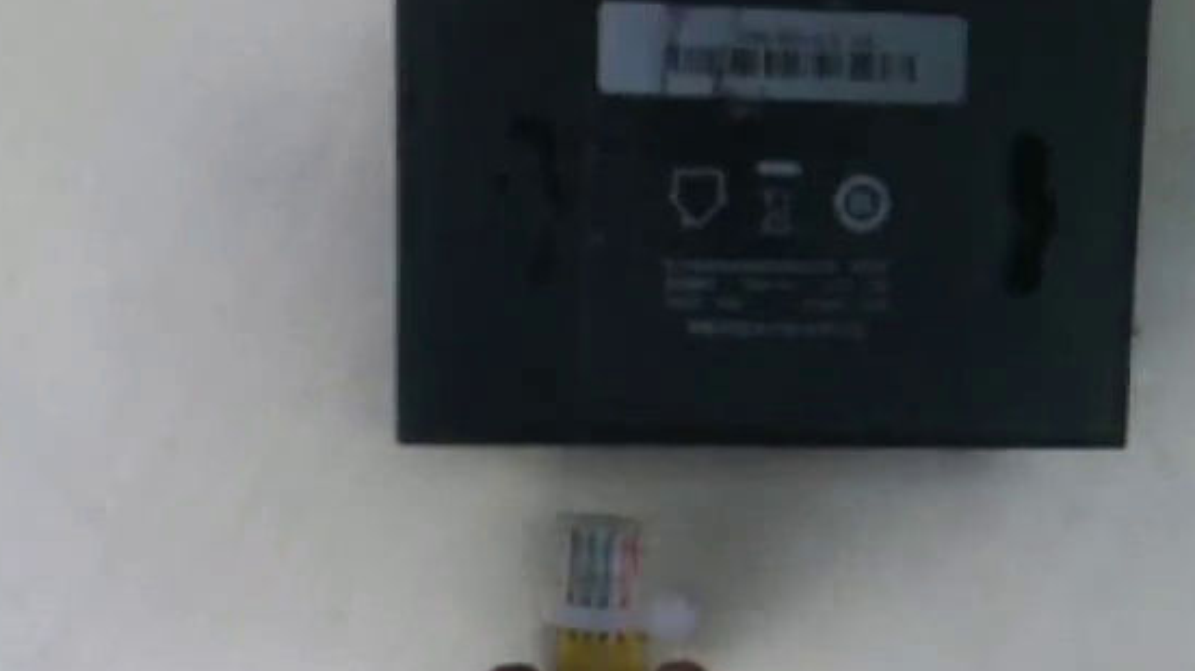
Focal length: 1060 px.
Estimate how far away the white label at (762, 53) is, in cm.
11.7
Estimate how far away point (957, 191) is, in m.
0.119
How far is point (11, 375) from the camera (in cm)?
13.4
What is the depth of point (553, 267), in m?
0.116
